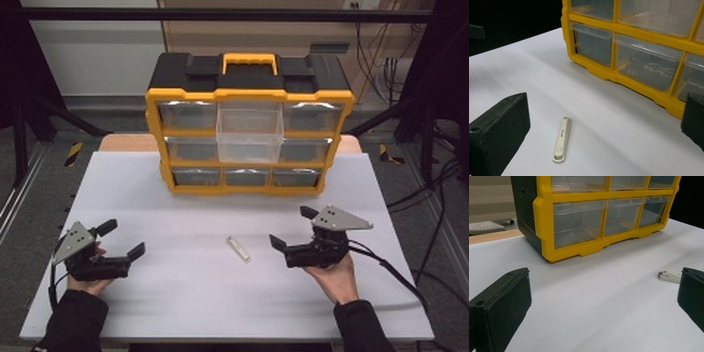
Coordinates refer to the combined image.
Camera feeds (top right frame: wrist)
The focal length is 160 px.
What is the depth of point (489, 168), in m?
0.060
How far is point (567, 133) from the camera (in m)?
0.234
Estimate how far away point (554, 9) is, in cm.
155.2
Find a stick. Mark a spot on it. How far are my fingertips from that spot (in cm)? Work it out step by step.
Where the fingertips would meet: pixel (603, 97), depth ≈ 11.2 cm
Stick: pixel (561, 139), depth ≈ 22.2 cm
Forward = object depth − fingertip depth = 22.2 − 11.2 = 11.0 cm
Right of the fingertips ≈ -5.0 cm
Down from the fingertips ≈ 6.6 cm
Total distance = √(forward² + right² + down²) = √(11.0² + (-5.0)² + 6.6²) = 13.8 cm
